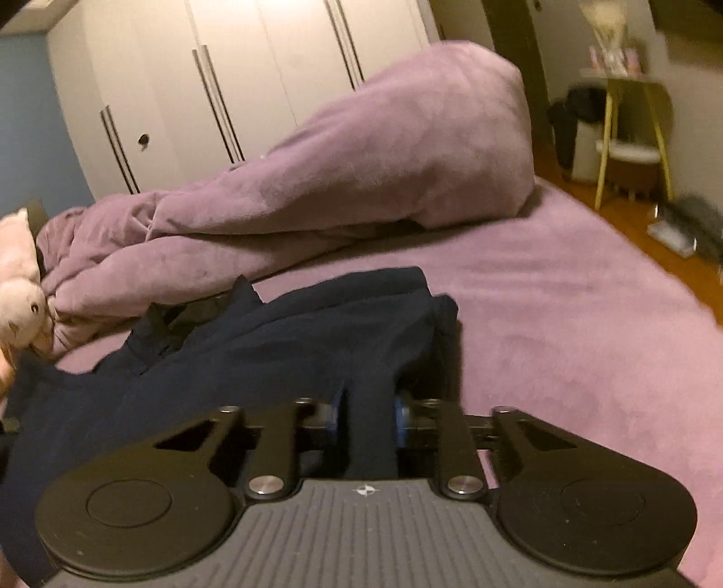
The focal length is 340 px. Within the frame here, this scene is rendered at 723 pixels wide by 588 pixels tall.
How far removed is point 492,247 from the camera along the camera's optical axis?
0.356 meters

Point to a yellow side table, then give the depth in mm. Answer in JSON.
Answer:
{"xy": [608, 135], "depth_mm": 1149}

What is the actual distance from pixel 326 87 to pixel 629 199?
5.781 feet

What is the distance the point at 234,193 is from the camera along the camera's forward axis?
44.2cm

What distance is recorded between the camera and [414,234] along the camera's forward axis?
1.420ft

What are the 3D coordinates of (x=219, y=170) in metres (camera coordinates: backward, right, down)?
(-1.765, -0.873, -0.813)

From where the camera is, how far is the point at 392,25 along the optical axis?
1.327 metres

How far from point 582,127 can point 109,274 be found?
210.5 centimetres

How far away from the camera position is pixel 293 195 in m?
0.402

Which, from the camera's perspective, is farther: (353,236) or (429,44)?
(429,44)

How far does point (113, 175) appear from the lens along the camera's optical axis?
1685 mm

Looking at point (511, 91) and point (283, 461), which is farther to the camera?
point (511, 91)

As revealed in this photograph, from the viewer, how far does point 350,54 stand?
1.430 meters

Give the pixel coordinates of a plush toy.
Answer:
(18, 294)

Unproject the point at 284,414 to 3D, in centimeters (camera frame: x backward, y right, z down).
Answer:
(-8.9, -2.3, 3.0)

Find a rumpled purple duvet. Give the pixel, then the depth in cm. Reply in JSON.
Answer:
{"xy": [362, 172], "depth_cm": 37.4}

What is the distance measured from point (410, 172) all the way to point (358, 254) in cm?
12.8

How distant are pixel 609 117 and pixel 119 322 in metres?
1.964

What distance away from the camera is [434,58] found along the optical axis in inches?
14.89

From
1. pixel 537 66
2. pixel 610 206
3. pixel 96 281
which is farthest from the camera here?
pixel 537 66
